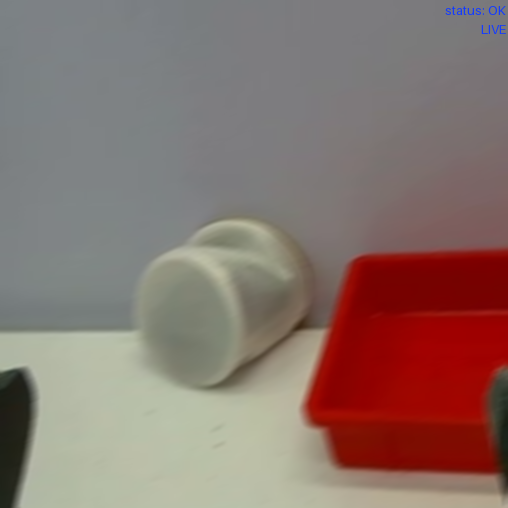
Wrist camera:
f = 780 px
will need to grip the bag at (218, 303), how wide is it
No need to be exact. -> I'd say 6 in.
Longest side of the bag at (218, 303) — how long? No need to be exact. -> I'd guess 8 in.
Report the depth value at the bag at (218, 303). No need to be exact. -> Approximately 33 in.
